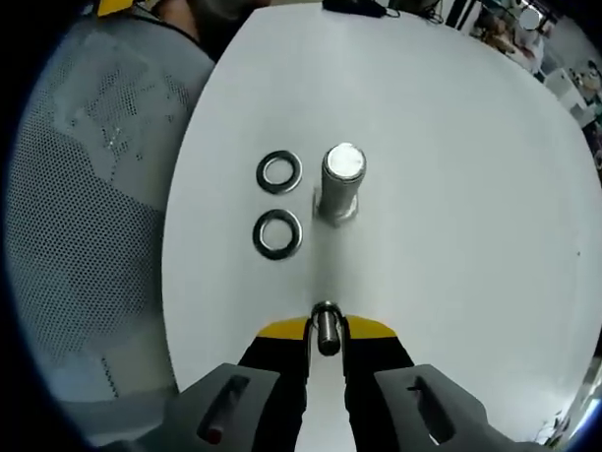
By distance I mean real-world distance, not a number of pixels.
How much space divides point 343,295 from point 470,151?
7.42 inches

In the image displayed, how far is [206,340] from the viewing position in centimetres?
14.1

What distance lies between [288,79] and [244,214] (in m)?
0.149

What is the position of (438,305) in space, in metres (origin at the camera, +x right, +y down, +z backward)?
(0.105, 0.063, -0.128)

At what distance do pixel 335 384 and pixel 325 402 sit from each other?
2.2cm

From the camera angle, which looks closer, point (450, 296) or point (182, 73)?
point (450, 296)

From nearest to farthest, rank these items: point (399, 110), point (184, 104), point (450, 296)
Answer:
point (450, 296) < point (399, 110) < point (184, 104)

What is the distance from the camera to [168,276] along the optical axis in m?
0.154

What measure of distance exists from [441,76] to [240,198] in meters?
0.283

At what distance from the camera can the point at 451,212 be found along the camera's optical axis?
140 mm

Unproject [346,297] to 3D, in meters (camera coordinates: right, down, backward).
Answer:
(0.032, 0.050, -0.138)

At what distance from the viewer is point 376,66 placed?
176 millimetres

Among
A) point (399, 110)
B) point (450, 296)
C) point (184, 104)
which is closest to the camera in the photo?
point (450, 296)

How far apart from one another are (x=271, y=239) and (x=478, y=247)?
175 mm

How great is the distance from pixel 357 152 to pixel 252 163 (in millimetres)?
105

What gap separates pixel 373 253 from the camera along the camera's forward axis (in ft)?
0.462

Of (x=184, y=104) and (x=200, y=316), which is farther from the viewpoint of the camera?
(x=184, y=104)

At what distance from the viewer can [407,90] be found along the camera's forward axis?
0.547ft

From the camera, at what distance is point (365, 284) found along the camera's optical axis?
0.452ft

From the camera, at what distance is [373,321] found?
0.092m

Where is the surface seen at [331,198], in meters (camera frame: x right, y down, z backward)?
(0.016, -0.014, -0.108)

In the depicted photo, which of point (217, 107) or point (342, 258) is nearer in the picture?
point (342, 258)

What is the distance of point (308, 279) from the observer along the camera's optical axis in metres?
0.142
